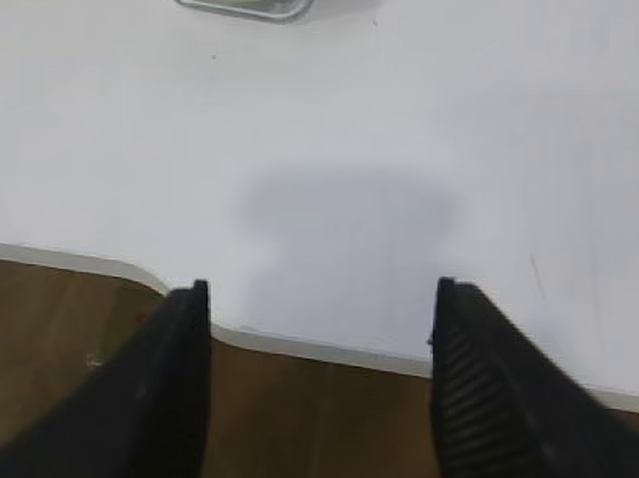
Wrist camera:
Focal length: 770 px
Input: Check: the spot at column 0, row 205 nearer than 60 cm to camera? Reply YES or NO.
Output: YES
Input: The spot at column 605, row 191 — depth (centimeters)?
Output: I'd estimate 37.2 cm.
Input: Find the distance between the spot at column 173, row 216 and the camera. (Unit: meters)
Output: Somewhere near 0.360 m.
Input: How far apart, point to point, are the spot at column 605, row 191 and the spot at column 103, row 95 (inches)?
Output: roughly 10.1 in
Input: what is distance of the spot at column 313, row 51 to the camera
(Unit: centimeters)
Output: Depth: 41.4 cm.
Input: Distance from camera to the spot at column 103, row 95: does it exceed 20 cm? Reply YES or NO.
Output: YES
